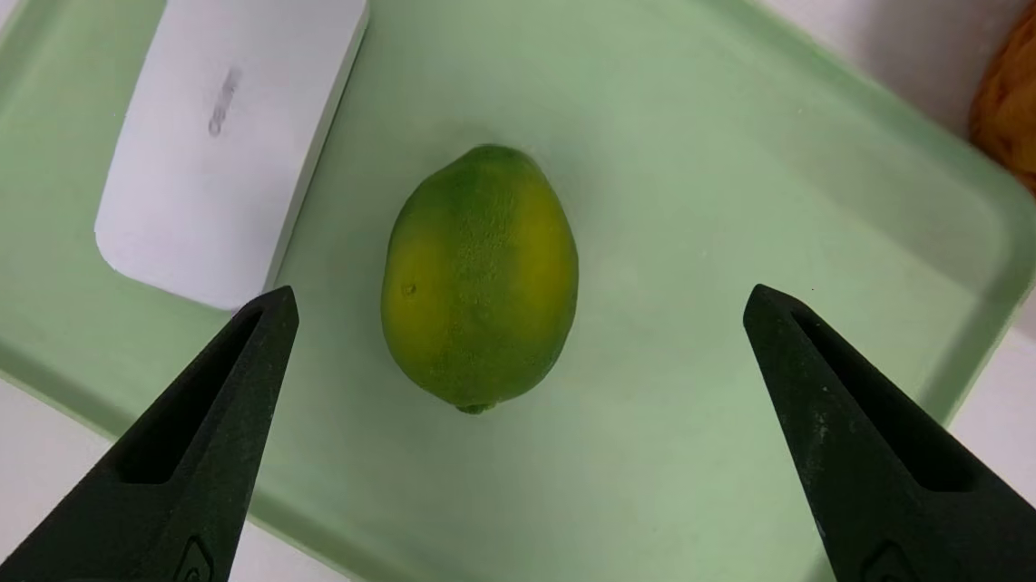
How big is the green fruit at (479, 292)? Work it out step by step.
Actual size ≈ 8.3 cm
Opposite edges: (463, 410), (500, 146)
Size in pixels = √((500 − 463)² + (410 − 146)²) = 267 px
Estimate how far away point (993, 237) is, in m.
0.236
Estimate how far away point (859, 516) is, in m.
0.081
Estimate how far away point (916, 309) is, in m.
0.237
